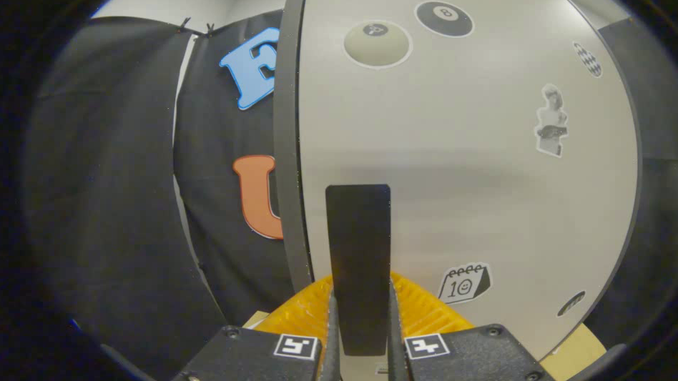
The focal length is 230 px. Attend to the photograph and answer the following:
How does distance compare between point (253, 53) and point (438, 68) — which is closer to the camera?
point (438, 68)

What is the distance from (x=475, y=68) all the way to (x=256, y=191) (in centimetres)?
80.6

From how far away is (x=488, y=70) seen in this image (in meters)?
0.128

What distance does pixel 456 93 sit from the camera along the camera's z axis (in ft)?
0.448

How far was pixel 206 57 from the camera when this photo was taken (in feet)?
2.616

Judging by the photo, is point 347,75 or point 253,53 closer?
point 347,75

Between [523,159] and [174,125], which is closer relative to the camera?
[523,159]

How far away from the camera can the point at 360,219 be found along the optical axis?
115 mm

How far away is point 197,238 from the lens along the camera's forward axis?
87.8cm

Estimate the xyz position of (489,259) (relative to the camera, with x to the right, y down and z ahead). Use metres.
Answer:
(0.117, 0.063, 0.150)

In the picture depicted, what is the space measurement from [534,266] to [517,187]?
90 mm

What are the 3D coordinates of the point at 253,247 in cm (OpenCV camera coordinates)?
(-33.5, 25.2, 84.6)

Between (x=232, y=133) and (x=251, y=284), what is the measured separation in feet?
2.313

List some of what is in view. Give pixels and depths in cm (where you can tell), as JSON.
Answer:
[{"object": "black handle", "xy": [357, 261], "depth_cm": 11.6}, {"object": "black cloth wall", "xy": [109, 210]}, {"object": "tan table", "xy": [581, 353]}, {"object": "shoe cabinet door", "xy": [466, 174]}]

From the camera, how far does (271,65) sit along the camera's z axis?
77.6cm

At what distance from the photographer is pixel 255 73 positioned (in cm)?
78.9

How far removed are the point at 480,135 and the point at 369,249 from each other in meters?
0.117

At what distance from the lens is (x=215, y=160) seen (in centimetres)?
83.3
